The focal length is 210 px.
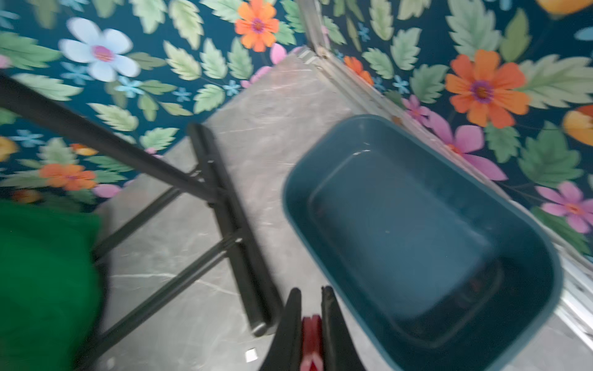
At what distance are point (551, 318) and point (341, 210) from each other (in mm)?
218

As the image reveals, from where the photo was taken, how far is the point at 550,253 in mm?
168

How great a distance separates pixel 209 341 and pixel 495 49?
46.4 cm

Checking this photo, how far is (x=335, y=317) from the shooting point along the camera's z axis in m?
0.069

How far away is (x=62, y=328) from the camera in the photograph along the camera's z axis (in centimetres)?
28.9

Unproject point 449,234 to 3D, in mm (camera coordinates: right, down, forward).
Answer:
(162, 57, 236)

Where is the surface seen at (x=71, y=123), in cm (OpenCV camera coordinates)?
(-17.9, -4.0, 15.8)

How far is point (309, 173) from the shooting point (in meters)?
0.293

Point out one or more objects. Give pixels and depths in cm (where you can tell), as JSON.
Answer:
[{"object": "teal bin", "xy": [298, 224]}, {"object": "red clothespin", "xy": [311, 337], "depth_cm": 6.9}]

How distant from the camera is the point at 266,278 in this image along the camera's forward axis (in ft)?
0.878

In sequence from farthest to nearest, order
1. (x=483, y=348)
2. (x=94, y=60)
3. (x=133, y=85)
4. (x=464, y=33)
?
1. (x=133, y=85)
2. (x=94, y=60)
3. (x=464, y=33)
4. (x=483, y=348)

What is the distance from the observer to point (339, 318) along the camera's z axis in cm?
6.9

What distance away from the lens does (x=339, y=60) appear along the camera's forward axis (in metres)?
0.426

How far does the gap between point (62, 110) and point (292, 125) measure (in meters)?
0.285

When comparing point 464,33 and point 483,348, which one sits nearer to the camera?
point 483,348

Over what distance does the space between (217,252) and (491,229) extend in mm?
333

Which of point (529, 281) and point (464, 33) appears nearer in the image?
point (529, 281)

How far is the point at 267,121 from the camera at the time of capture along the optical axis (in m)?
0.413
